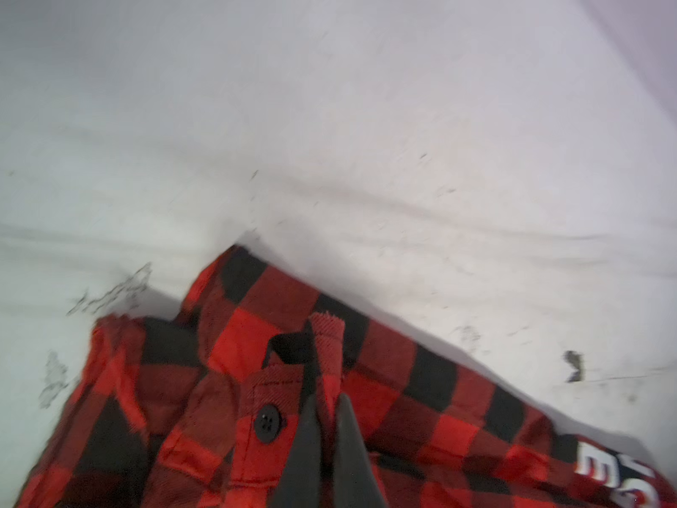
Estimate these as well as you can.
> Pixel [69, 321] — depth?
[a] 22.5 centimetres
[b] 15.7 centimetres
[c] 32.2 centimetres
b
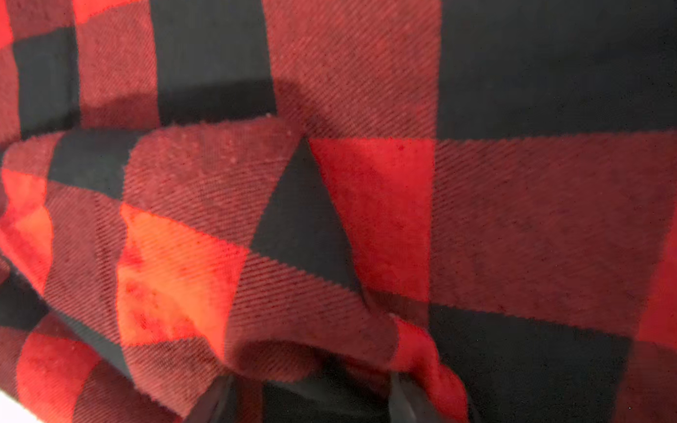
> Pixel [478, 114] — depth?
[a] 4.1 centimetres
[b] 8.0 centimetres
b
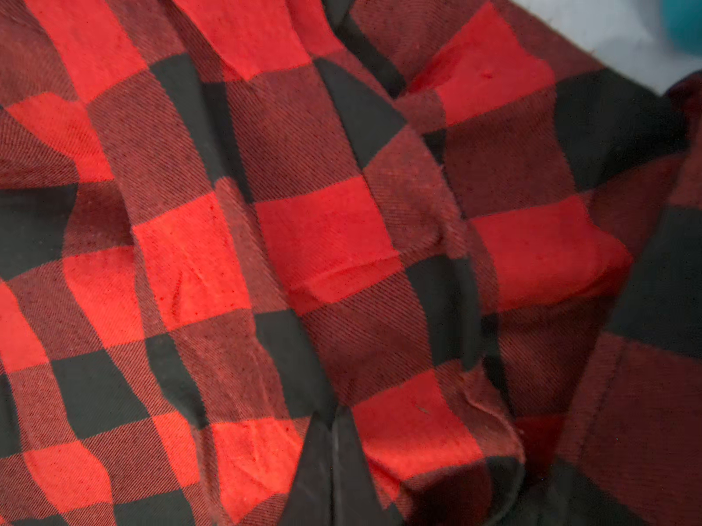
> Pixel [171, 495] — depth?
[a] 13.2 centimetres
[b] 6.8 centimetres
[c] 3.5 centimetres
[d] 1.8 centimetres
a
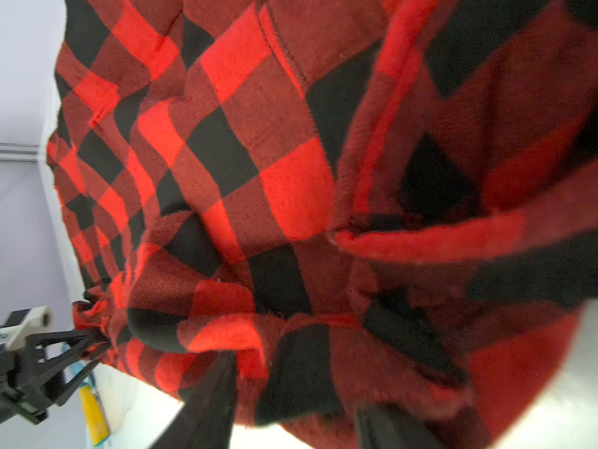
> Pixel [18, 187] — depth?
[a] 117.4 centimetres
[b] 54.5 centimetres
b
